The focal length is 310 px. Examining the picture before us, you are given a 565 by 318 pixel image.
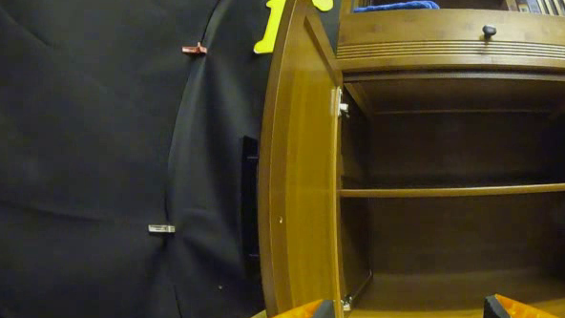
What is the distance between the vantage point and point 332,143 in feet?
1.652

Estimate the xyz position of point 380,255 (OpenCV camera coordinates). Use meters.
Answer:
(0.275, 0.332, 0.840)

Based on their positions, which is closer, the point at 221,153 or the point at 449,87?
the point at 449,87

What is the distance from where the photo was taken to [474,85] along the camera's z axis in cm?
50.2

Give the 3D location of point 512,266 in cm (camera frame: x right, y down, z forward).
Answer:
(63.3, 37.7, 65.0)

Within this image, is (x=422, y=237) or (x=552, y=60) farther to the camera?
(x=422, y=237)

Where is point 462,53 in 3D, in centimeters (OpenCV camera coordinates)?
(30.8, -22.3, 45.0)

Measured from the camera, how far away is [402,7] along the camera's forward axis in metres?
0.563

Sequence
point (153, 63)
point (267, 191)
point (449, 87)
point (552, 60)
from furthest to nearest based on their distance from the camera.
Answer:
point (153, 63), point (449, 87), point (552, 60), point (267, 191)

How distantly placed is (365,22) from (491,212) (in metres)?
0.680

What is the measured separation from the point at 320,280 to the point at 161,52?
99.3 centimetres

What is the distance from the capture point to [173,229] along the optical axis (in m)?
1.025

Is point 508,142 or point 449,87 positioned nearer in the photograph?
point 449,87

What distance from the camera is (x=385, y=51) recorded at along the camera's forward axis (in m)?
0.513

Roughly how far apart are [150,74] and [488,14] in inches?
39.50

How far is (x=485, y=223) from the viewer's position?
709 mm

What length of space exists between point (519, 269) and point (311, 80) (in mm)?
839

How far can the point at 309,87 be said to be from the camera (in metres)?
0.383

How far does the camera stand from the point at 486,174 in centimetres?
72.3

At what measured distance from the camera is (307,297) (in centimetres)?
32.9

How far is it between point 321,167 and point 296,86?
0.160m

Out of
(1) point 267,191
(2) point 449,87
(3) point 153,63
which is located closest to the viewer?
(1) point 267,191

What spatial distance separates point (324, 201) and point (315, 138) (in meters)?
0.113
